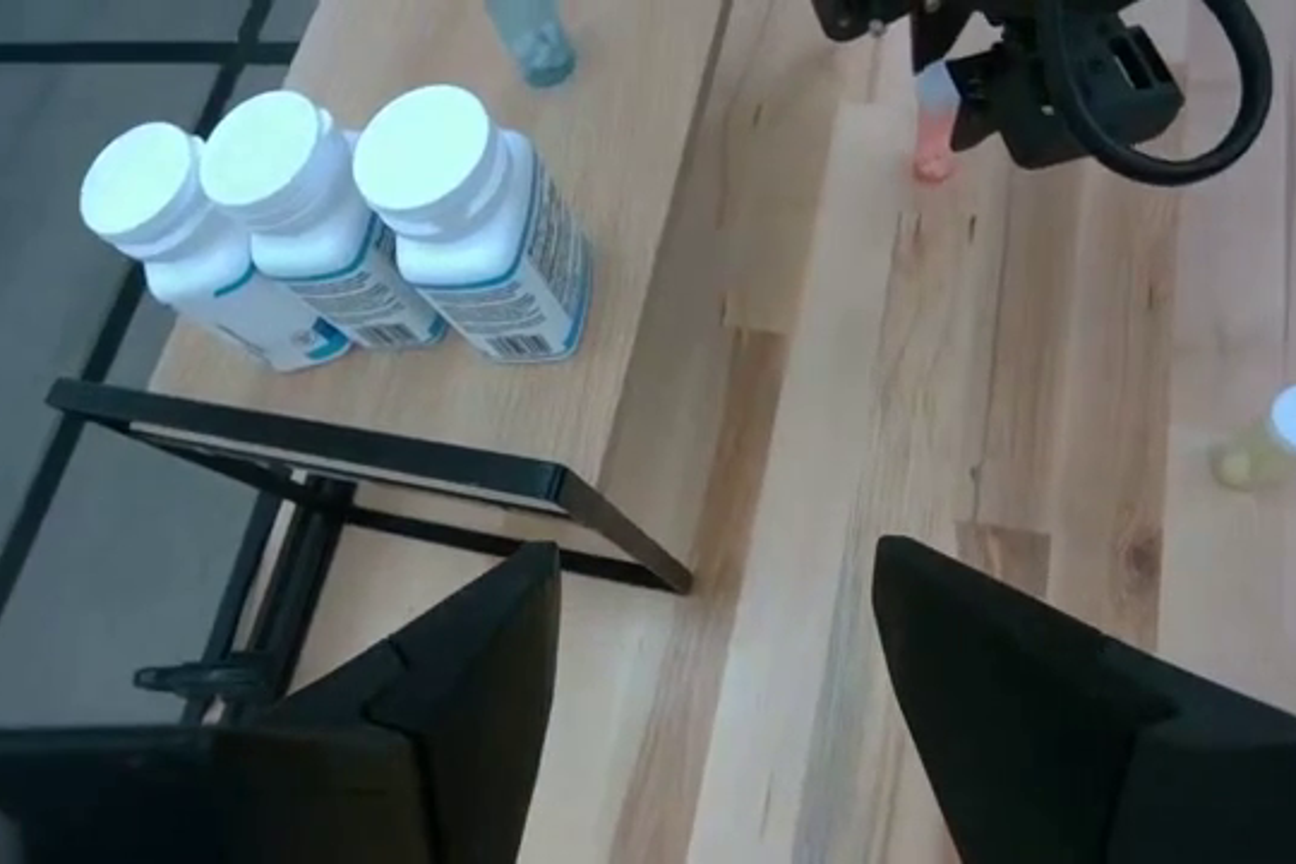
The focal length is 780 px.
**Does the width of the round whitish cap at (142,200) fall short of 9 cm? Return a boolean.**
True

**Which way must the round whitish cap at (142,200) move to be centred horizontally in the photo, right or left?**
right

